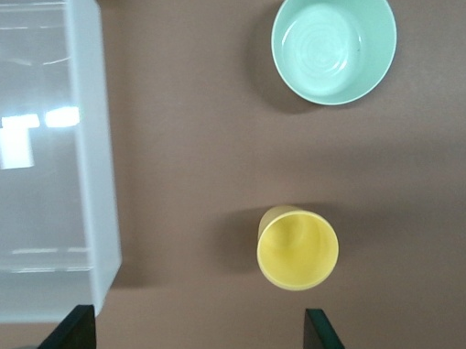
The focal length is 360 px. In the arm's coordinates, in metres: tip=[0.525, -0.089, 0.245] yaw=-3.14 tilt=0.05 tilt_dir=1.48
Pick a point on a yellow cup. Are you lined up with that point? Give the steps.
Yellow cup: at (298, 240)
Spot straight below the gripper: (214, 218)
Offset right in the image: about 0.096 m
Offset up in the image: about -0.027 m
Image right, in the arm's axes = (cos(yaw), sin(yaw)) = (cos(-3.14), sin(-3.14)) = (-1.000, -0.002)
Image up, in the arm's axes = (-sin(yaw), cos(yaw)) = (0.002, -1.000)
Move = offset right * image right + offset up * image up = 0.096 * (-1.000, -0.002) + (-0.027) * (0.002, -1.000) = (-0.096, 0.027) m
New position = tip + move = (0.525, -0.089) + (-0.096, 0.027) = (0.429, -0.062) m
Length of the move = sqrt((-0.096)^2 + 0.027^2) = 0.100 m
Lined up (within 0.02 m)? 0.100 >= 0.02, so no
